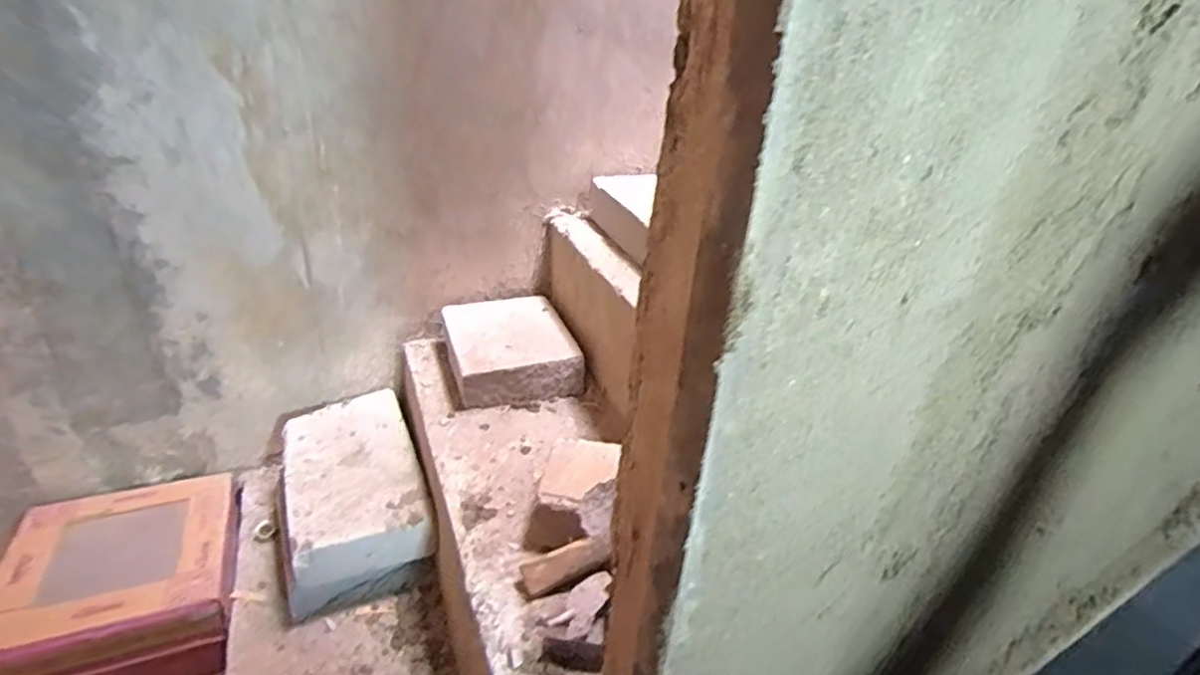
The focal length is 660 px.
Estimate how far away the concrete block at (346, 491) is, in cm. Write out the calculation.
Edge pixels: (352, 397), (352, 603)
Real span ≈ 34.4 cm
Span in the image = 603 - 397 = 206 px
Depth = focal length * real span / span in the image = 660 * 34.4 / 206 = 110.2 cm
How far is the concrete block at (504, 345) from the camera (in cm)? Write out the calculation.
Edge pixels: (447, 360), (578, 344)
Real span ≈ 23.3 cm
Span in the image = sqrt((578 - 447)^2 + (360 - 344)^2) = 132 px
Depth = focal length * real span / span in the image = 660 * 23.3 / 132 = 116.5 cm
